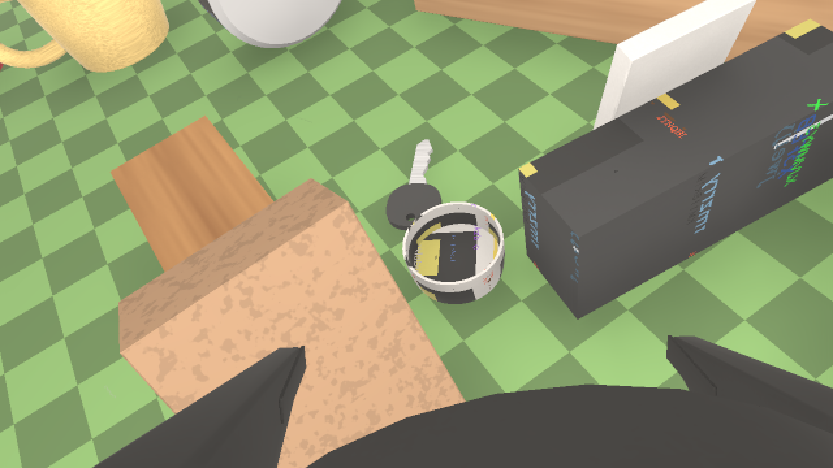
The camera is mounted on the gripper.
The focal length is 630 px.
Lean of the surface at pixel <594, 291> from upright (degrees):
0°
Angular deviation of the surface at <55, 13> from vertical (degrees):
5°
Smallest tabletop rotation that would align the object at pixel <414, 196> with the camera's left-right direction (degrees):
81°
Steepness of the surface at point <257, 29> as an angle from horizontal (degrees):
90°
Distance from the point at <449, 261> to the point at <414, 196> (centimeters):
4 cm
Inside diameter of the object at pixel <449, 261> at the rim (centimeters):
4 cm
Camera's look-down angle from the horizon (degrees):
52°
